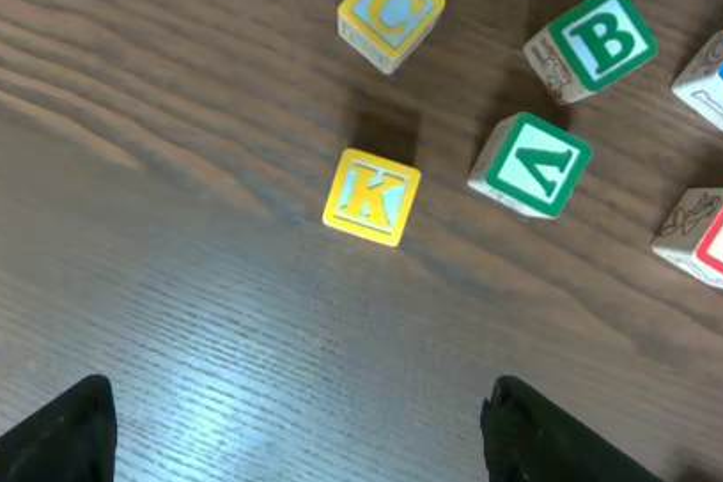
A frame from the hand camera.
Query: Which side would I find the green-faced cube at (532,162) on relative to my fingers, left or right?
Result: right
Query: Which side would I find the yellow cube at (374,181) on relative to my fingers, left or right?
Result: right
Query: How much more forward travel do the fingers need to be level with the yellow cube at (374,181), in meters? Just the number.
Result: 0.125
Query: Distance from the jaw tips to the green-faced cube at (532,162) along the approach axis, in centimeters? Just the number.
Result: 12.5
